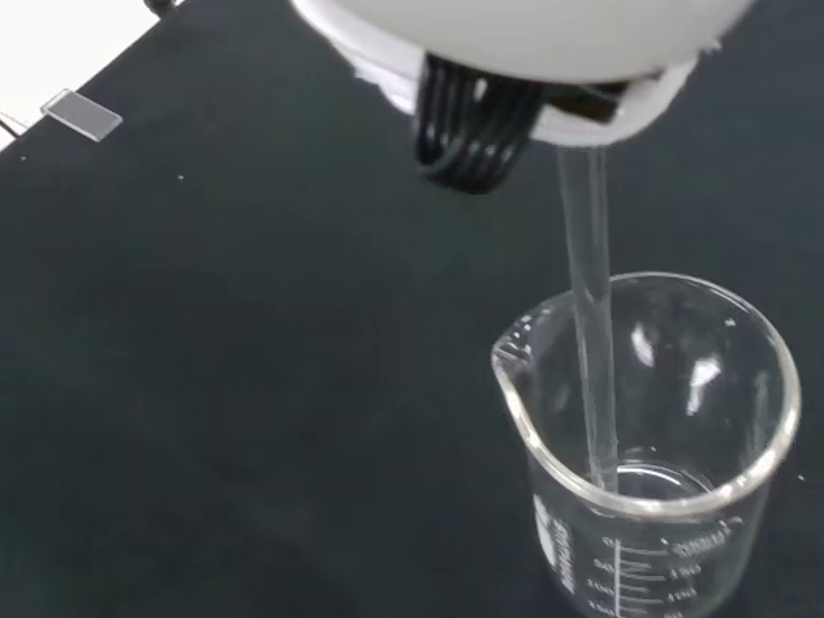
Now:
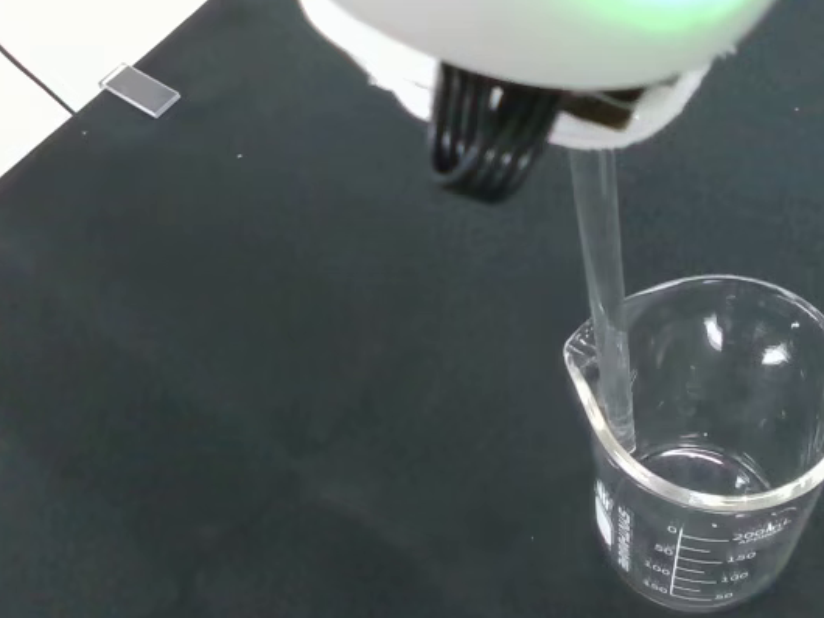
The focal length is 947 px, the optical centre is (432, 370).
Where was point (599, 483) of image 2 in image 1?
[536, 497]
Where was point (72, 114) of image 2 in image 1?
[13, 138]
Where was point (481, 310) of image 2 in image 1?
[424, 329]
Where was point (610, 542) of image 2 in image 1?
[553, 562]
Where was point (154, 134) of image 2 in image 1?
[95, 160]
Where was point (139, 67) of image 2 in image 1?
[81, 92]
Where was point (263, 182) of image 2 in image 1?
[203, 205]
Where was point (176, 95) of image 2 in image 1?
[118, 119]
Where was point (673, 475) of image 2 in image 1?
[621, 490]
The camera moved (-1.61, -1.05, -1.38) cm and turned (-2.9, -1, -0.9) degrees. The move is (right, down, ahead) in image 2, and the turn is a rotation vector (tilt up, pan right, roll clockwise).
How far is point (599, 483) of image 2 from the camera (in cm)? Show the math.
In image 1: (536, 497)
Lens distortion: small
Corrected for the turn = (536, 497) rotated by (2.9, 1, 0.9) degrees = (551, 450)
Parallax in x = 551 − 599 = -48 px
Pixels from centre = 551 − 432 = 119 px
Depth = (focal length × move right − pixels from centre × move ahead) ÷ parallax = (947 × (-1.61) − 119 × (-1.38)) ÷ (-48) = (-1524.67 − (-164.22)) ÷ (-48) = -1360.45 ÷ (-48) = 28.3 cm
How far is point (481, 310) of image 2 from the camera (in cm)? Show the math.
In image 1: (424, 329)
Lens distortion: small
Corrected for the turn = (424, 329) rotated by (2.9, 1, 0.9) degrees = (442, 281)
Parallax in x = 442 − 481 = -39 px
Pixels from centre = 442 − 432 = 10 px
Depth = (focal length × move right − pixels from centre × move ahead) ÷ parallax = (947 × (-1.61) − 10 × (-1.38)) ÷ (-39) = (-1524.67 − (-13.8)) ÷ (-39) = -1510.87 ÷ (-39) = 38.7 cm
